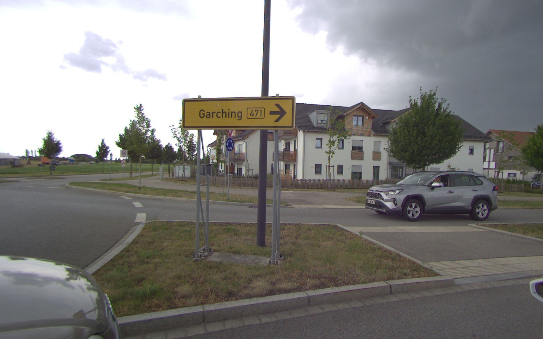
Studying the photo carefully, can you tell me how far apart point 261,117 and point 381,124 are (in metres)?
33.4

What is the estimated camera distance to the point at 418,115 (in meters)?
17.8

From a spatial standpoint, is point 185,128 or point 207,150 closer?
point 185,128

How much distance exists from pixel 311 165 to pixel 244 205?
21.7 metres

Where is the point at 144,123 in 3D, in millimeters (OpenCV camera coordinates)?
(-8224, -2984, 17797)

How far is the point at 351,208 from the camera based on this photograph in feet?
36.9

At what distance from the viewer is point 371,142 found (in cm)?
3336

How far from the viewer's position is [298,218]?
327 inches

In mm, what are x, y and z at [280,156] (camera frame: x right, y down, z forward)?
(814, -1750, 33965)

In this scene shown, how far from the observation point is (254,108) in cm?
403

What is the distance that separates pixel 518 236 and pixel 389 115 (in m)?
29.3

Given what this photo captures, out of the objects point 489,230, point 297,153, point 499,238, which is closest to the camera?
point 499,238

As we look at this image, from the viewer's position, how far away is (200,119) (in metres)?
4.19

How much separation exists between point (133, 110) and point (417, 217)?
56.5 ft

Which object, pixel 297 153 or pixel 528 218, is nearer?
pixel 528 218

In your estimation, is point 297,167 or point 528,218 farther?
point 297,167

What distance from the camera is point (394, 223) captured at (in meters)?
7.92

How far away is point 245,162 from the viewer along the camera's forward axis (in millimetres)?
12923

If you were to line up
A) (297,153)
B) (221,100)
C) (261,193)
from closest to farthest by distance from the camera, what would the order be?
(221,100) → (261,193) → (297,153)

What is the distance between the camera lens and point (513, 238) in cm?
636

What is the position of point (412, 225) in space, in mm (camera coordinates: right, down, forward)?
(3789, 1425, 7578)

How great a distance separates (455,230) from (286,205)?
5983mm

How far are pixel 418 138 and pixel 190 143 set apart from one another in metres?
33.0
